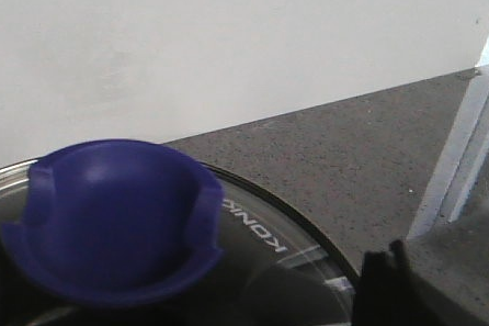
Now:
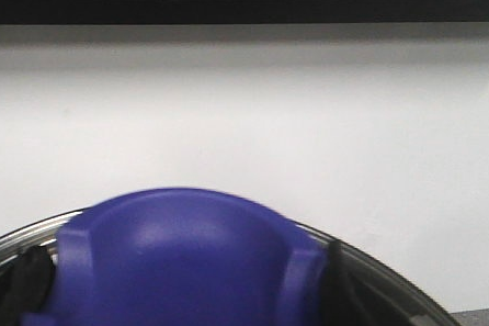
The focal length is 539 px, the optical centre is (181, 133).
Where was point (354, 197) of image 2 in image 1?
[92, 5]
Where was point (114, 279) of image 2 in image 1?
moved
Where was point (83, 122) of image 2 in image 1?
out of view
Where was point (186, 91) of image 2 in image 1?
out of view
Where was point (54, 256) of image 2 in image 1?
on the gripper
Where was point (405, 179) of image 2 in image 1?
out of view
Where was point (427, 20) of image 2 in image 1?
out of view
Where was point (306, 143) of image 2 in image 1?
out of view
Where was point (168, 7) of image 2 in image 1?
out of view
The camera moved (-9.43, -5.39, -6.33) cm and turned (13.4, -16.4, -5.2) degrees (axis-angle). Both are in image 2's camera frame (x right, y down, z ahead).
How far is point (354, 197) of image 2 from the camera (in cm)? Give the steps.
In image 1: (92, 5)
Lens distortion: small
With the camera's turn undone = (92, 5) rotated by (-13.4, 16.4, 5.2) degrees = (254, 134)
Disparity in x = 254 - 354 = -100 px
Pixels from centre = 254 - 181 = 73 px
Depth = (focal length * move right - pixels from centre * move ahead) / disparity = (539 * (-9.43) - 73 * (-6.33)) / (-100) = (-5082.77 - (-462.09)) / (-100) = -4620.68 / (-100) = 46.2 cm
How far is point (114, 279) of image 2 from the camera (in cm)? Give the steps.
In image 1: it moved, so can't triangulate
Depth ≈ 11.3 cm
